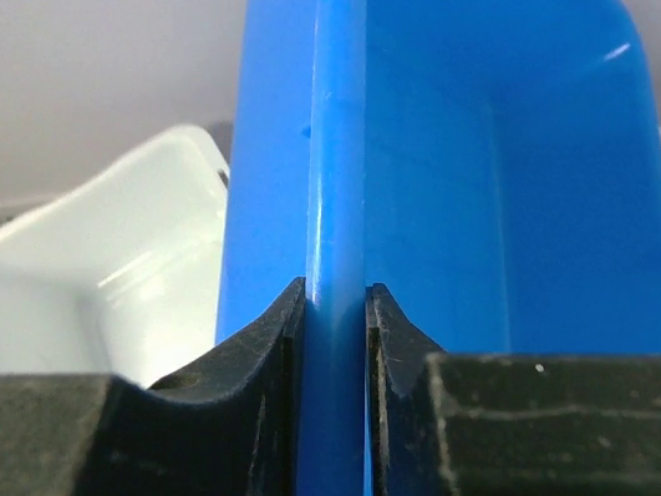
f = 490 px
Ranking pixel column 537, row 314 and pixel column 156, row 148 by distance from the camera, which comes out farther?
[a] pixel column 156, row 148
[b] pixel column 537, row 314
a
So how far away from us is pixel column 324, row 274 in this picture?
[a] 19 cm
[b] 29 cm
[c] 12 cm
c
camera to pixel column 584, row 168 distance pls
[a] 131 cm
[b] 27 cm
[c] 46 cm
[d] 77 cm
b
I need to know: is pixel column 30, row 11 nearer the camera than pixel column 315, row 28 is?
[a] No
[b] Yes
a
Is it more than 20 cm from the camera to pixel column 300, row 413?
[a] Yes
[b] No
b
